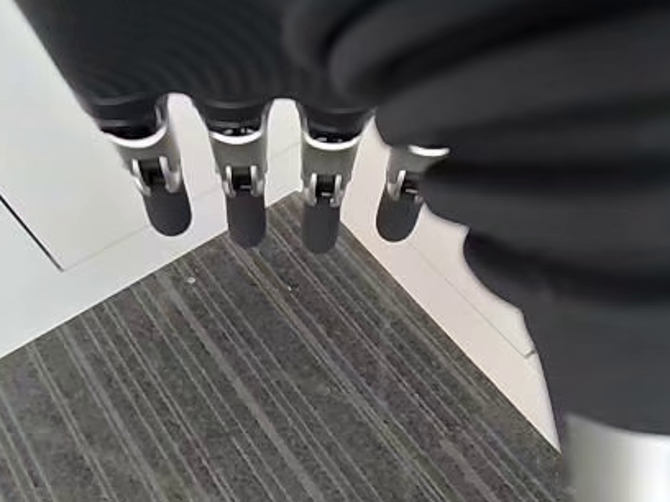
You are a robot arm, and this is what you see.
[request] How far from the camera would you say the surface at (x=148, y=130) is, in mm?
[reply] 127 millimeters
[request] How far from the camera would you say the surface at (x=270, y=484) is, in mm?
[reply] 573 millimeters
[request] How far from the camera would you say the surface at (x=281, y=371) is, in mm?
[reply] 648 millimeters
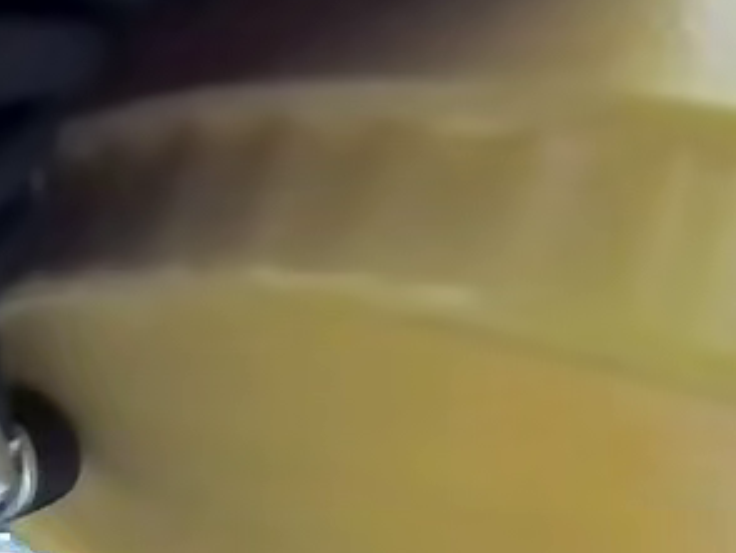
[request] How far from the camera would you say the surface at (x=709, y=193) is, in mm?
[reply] 66 millimeters
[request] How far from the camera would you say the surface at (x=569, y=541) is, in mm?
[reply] 94 millimeters
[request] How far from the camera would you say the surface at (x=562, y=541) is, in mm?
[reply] 95 millimeters
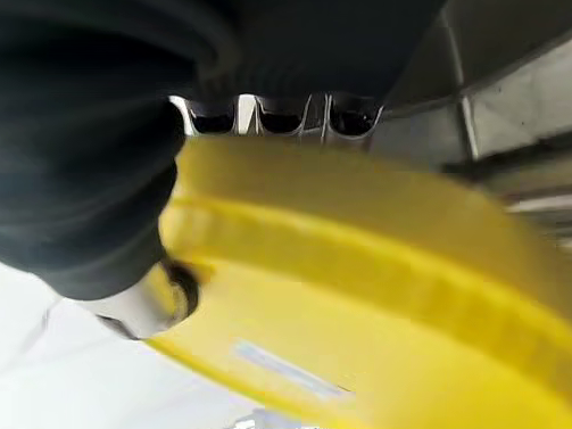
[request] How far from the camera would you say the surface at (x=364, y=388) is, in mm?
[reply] 140 millimeters
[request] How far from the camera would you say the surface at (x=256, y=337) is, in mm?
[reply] 137 millimeters
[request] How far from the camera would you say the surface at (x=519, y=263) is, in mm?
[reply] 100 millimeters
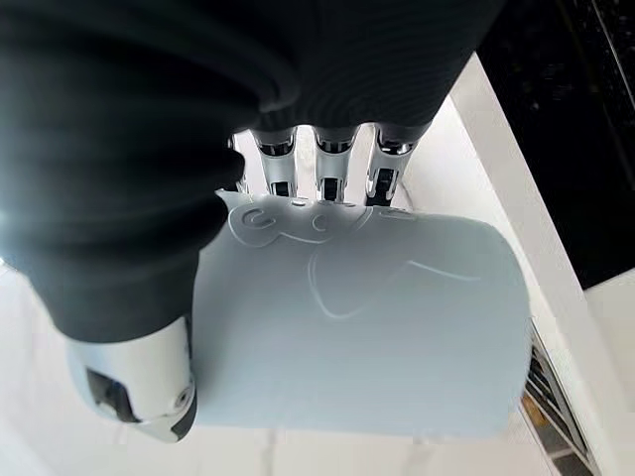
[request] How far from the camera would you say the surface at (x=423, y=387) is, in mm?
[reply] 111 millimeters
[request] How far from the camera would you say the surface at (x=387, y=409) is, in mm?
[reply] 111 millimeters
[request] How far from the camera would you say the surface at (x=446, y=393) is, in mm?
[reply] 112 millimeters
